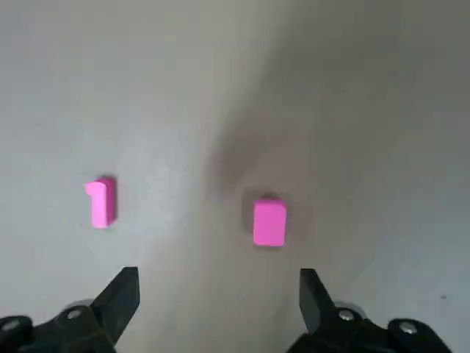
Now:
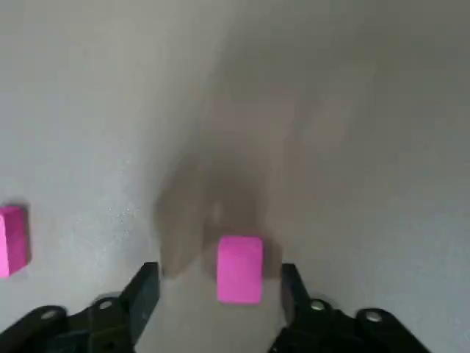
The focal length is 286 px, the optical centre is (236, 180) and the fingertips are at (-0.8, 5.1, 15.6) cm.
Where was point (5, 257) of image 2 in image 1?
[104, 213]
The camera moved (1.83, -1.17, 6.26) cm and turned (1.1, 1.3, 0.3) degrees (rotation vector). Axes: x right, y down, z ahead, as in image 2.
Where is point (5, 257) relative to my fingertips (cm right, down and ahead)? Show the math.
Same point in image 1: (104, 213)
Lens distortion: small
With the camera's turn undone = (104, 213) rotated by (-1.1, -1.3, -0.3) degrees = (96, 220)
Shift in x = 96 - 5 = 91 px
Pixels from centre = 96 - 236 = -140 px
Depth = (focal length · move right - pixels from centre · move ahead) / shift = (286 · 1.83 - (-140) · 6.26) / 91 = (523.38 - (-876.4)) / 91 = 1399.78 / 91 = 15.4 cm
Right of the camera ≈ -12.6 cm
Down from the camera ≈ 4.2 cm
Offset = (right, down, depth) - fingertips = (-12.6, 4.2, 15.4) - (-0.8, 5.1, 15.6) = (-11.8, -0.9, -0.2) cm
Between the fingers? no
